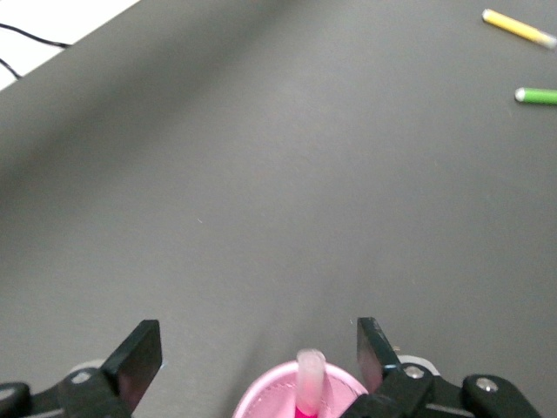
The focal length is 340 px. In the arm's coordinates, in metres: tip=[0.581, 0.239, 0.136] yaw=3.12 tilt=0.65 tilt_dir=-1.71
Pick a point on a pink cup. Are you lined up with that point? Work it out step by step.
Pink cup: at (270, 396)
Going straight down, the gripper lands at: (256, 373)
Gap right in the image ≈ 0.011 m
Gap up in the image ≈ -0.018 m
Image right, in the arm's axes = (cos(yaw), sin(yaw)) = (cos(3.12), sin(3.12)) = (-1.000, 0.022)
Image up, in the arm's axes = (-sin(yaw), cos(yaw)) = (-0.022, -1.000)
Move = gap right × image right + gap up × image up = 0.011 × (-1.000, 0.022) + (-0.018) × (-0.022, -1.000) = (-0.011, 0.018) m
New position = tip + move = (0.581, 0.239) + (-0.011, 0.018) = (0.570, 0.257) m
Distance to move = √((-0.011)² + 0.018²) = 0.021 m
Lined up (within 0.02 m)? 0.021 ≥ 0.02, so no
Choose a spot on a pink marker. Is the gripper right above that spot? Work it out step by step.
Pink marker: at (308, 375)
Going straight down, the gripper lands at: (256, 373)
Gap right in the image ≈ 0.037 m
Gap up in the image ≈ -0.006 m
Image right, in the arm's axes = (cos(yaw), sin(yaw)) = (cos(3.12), sin(3.12)) = (-1.000, 0.022)
Image up, in the arm's axes = (-sin(yaw), cos(yaw)) = (-0.022, -1.000)
Move = gap right × image right + gap up × image up = 0.037 × (-1.000, 0.022) + (-0.006) × (-0.022, -1.000) = (-0.037, 0.007) m
New position = tip + move = (0.581, 0.239) + (-0.037, 0.007) = (0.544, 0.246) m
Distance to move = √((-0.037)² + 0.007²) = 0.038 m
Lined up (within 0.02 m)? 0.038 ≥ 0.02, so no
